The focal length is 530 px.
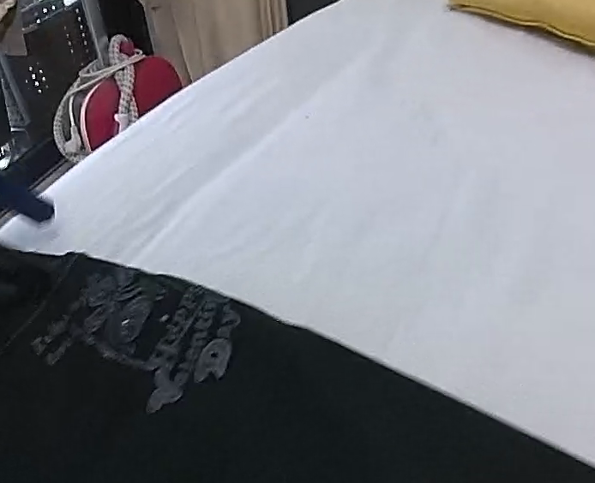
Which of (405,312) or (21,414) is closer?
(21,414)

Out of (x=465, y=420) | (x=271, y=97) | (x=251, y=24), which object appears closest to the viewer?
(x=465, y=420)

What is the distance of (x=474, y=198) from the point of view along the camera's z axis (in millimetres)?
336

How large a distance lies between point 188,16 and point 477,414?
128.1 centimetres

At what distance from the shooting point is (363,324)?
26.3cm

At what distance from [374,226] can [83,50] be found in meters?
1.276

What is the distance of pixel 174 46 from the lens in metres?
1.255

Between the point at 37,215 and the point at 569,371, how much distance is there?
13.80 inches

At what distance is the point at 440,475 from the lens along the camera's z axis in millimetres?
178

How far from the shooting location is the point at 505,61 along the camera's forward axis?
50.7 cm

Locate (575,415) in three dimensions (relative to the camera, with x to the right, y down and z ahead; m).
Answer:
(0.134, 0.077, 0.216)

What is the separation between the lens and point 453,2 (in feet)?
2.121

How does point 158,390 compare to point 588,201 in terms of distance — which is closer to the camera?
point 158,390

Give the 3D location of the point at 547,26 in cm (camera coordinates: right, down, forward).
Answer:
(30.0, -29.0, 57.2)

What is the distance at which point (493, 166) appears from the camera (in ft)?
1.189

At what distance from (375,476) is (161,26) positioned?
125.7 centimetres

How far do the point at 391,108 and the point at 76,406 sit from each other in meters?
0.332

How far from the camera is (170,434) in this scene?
0.202 metres

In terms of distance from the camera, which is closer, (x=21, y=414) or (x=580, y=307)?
(x=21, y=414)

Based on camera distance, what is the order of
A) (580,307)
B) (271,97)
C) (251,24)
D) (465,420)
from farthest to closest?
(251,24) > (271,97) > (580,307) > (465,420)

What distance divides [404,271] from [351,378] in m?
0.092

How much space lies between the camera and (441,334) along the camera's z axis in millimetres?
256

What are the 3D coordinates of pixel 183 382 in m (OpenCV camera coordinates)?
(-0.050, 0.060, 0.221)
